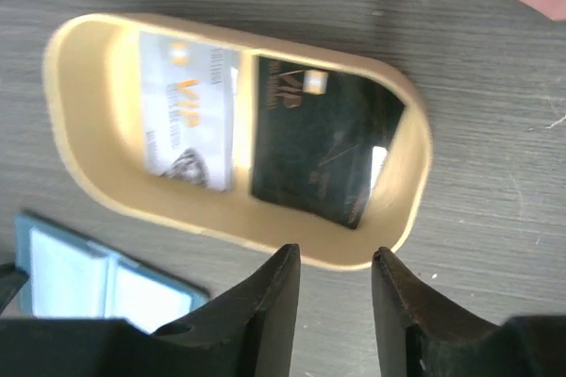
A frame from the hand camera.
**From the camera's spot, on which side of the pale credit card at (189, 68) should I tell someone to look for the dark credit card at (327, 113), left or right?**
Right

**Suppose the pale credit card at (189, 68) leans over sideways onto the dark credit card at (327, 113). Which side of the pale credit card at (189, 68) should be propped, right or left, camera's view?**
Right

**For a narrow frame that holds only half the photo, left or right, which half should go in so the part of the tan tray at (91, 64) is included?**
Left

